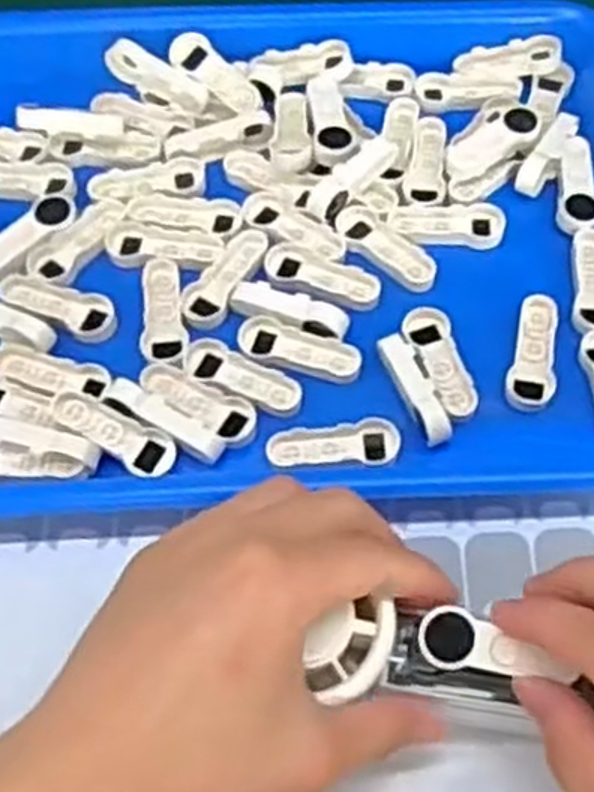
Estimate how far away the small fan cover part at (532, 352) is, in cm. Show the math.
Edges: (533, 294), (531, 410)
True size ≈ 4.8 cm
Size in the image = √((533 - 531)² + (410 - 294)²) = 116 px
Focal length ≈ 1030 px
Depth = focal length × true size / size in the image = 1030 × 4.8 / 116 = 42.6 cm
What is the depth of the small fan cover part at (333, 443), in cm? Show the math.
Edges: (265, 446), (401, 442)
True size ≈ 5.3 cm
Size in the image = √((401 - 265)² + (446 - 442)²) = 136 px
Depth = focal length × true size / size in the image = 1030 × 5.3 / 136 = 40.1 cm
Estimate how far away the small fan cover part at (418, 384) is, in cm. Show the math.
Edges: (388, 335), (444, 442)
True size ≈ 4.8 cm
Size in the image = √((444 - 388)² + (442 - 335)²) = 121 px
Depth = focal length × true size / size in the image = 1030 × 4.8 / 121 = 40.9 cm
